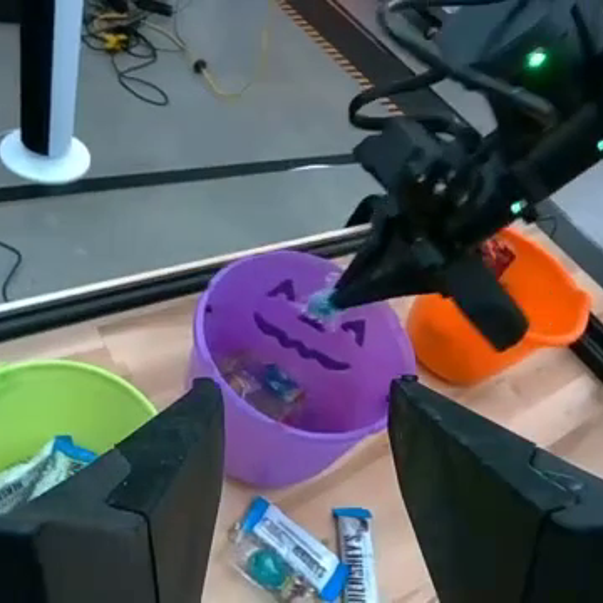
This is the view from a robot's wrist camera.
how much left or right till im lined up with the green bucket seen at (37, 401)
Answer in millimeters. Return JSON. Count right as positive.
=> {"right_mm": -163}
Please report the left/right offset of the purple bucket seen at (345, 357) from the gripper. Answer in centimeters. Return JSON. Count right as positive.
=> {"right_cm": 6.9}
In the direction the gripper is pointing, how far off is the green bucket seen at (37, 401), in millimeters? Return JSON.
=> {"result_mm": 229}
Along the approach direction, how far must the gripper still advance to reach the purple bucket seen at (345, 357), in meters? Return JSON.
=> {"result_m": 0.363}
